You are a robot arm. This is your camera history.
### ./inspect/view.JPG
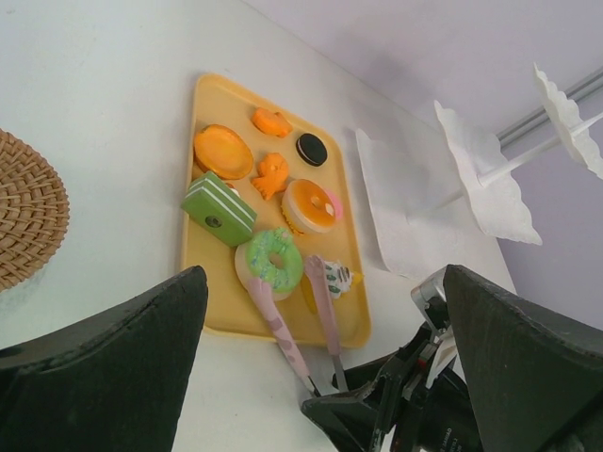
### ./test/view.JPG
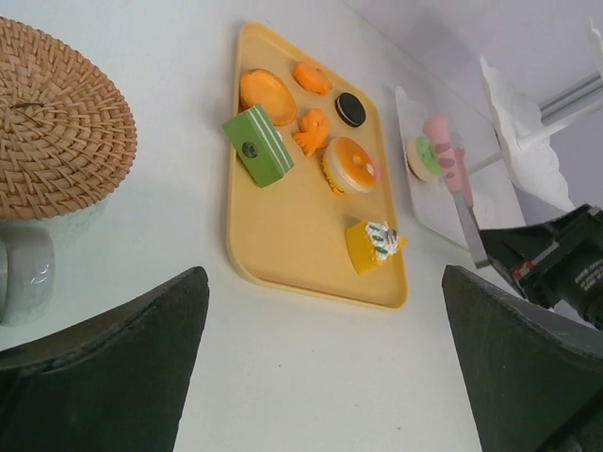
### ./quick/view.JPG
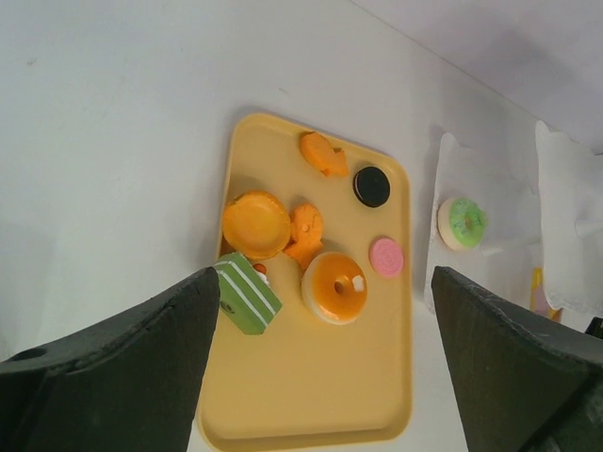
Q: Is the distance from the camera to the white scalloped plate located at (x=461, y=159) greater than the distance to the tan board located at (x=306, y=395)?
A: Yes.
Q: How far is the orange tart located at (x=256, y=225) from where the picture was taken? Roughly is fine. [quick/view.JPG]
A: 363 mm.
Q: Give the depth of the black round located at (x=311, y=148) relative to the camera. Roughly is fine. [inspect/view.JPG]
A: 539 mm.
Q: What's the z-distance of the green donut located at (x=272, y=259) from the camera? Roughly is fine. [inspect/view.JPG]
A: 386 mm.
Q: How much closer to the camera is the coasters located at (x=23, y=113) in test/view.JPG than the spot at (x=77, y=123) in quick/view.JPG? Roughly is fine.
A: 157 mm.
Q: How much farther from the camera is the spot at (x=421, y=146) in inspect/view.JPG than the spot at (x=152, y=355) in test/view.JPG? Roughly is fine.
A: 715 mm.
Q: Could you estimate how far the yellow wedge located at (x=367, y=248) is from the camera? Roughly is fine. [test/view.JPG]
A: 401 mm.
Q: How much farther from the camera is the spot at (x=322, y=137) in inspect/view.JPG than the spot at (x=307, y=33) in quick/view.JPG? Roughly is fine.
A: 98 mm.
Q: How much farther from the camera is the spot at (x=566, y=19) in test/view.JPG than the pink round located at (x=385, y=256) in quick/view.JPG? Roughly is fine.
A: 256 mm.
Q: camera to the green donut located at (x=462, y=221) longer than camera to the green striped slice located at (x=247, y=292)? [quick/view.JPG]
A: Yes.
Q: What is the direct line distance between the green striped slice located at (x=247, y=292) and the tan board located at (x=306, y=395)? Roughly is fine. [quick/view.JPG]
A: 120 mm.
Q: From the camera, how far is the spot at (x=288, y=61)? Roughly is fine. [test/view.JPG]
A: 491 mm.
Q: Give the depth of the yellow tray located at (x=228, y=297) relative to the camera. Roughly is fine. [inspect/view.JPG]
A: 365 mm.
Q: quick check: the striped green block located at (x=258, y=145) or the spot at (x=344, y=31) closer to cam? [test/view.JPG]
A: The striped green block located at (x=258, y=145).
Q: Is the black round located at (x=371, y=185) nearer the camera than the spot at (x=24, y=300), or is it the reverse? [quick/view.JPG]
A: The spot at (x=24, y=300).
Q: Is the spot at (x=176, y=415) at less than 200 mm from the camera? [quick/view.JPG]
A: Yes.
